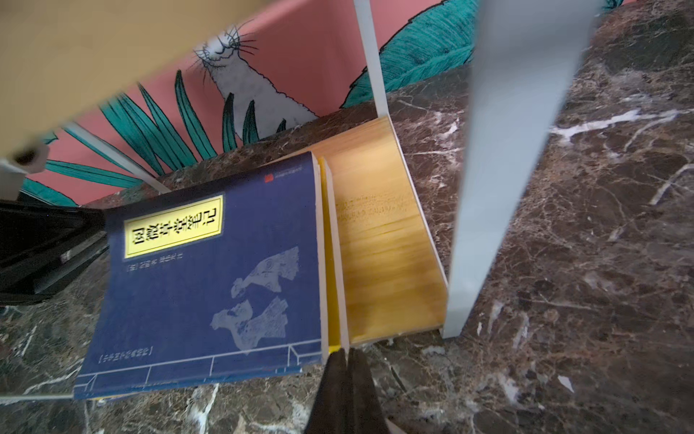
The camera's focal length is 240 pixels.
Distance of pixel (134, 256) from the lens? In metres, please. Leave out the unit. 0.19
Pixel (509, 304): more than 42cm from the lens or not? no
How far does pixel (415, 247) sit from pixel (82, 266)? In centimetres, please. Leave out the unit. 29
